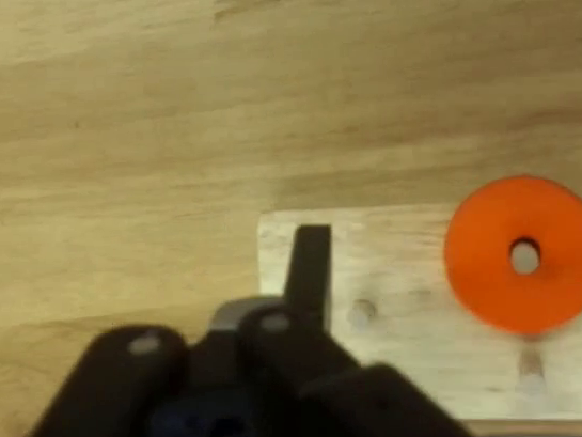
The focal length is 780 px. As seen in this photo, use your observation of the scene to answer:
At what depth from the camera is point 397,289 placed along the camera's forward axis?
0.685 feet

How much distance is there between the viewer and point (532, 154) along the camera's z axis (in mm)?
199

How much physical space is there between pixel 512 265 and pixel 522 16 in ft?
0.213

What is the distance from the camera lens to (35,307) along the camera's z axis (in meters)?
0.238

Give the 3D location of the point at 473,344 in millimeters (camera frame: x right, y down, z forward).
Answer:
(48, 33, 203)

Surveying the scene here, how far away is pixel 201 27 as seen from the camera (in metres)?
0.221

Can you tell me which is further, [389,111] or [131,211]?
[131,211]

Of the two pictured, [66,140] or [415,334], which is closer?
[415,334]

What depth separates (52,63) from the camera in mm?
233

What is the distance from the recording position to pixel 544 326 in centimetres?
19.6

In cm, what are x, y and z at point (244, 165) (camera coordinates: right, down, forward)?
(-1.3, -1.5, 21.9)

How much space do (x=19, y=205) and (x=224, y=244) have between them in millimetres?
64

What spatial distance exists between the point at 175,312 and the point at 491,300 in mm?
88

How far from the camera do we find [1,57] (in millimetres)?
238

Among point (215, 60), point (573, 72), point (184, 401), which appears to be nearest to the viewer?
point (184, 401)

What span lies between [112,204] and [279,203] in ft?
0.162

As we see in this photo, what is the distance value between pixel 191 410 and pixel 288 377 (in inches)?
0.64

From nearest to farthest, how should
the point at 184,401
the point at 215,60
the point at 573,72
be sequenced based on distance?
the point at 184,401 → the point at 573,72 → the point at 215,60

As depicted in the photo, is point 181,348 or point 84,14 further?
point 84,14

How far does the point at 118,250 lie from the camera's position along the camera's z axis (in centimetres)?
23.0

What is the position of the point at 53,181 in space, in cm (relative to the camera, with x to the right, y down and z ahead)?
(-6.9, -1.1, 23.5)

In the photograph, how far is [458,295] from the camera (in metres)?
0.202

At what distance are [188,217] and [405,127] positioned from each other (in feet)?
0.217
